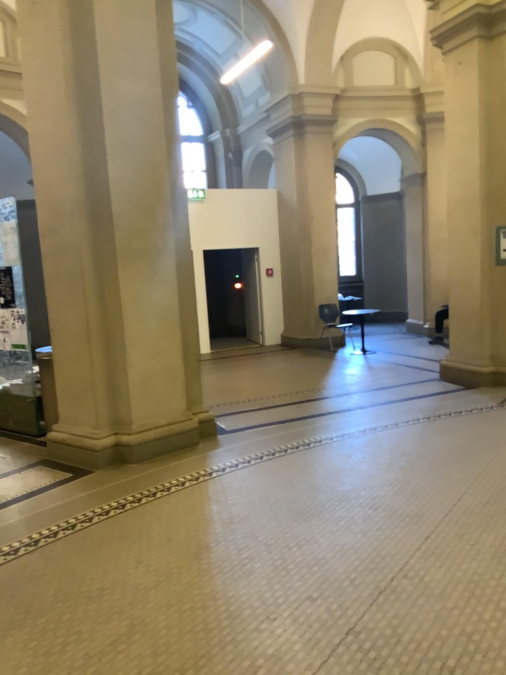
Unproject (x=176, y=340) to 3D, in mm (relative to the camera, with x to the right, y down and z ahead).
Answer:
(-674, 90, 4973)

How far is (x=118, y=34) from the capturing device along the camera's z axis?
4492 millimetres

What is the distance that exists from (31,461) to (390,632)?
3.50m

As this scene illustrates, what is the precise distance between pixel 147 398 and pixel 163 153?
2.10 m

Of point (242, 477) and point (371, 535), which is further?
point (242, 477)

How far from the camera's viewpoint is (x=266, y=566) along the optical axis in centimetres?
288

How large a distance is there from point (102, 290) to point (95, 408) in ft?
3.28

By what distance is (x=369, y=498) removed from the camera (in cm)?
362

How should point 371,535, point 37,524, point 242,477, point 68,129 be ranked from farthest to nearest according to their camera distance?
point 68,129 → point 242,477 → point 37,524 → point 371,535

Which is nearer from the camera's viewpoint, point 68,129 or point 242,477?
point 242,477

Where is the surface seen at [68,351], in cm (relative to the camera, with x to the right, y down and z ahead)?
(-158, 18, 479)

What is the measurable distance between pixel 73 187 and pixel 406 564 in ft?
12.1

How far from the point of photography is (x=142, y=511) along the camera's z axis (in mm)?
3652

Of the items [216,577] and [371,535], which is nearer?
[216,577]

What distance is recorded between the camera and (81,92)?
4.47 meters

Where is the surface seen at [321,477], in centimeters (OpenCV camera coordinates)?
(51, 107, 404)

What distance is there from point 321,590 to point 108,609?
1.01 metres

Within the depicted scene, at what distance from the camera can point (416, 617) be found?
7.89 feet

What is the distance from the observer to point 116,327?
4684mm

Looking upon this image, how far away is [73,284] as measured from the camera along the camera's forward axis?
15.4 feet

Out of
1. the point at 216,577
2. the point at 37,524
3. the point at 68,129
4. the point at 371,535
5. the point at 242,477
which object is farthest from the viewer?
the point at 68,129

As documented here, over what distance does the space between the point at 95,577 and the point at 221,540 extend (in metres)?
0.72

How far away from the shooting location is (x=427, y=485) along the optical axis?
12.3 ft
